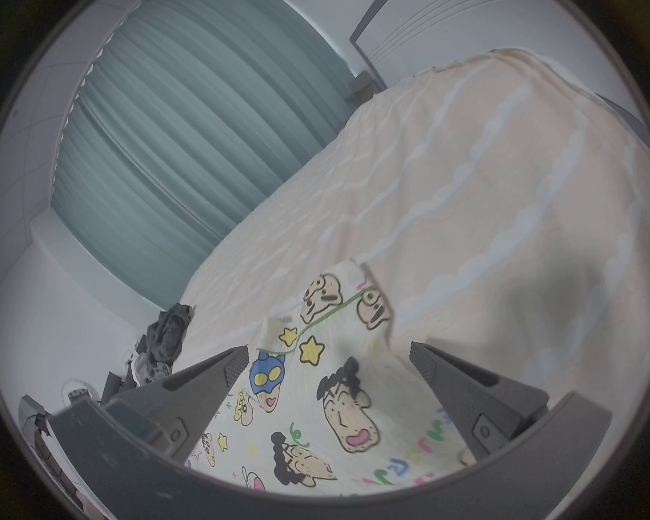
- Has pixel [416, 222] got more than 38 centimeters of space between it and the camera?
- No.
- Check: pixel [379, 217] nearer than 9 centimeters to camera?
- No.
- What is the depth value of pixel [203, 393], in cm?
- 4.8 centimeters.
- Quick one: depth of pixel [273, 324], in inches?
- 7.1 inches.
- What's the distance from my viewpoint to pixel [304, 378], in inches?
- 4.9 inches.
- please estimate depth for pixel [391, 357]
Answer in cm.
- 10.5 centimeters.
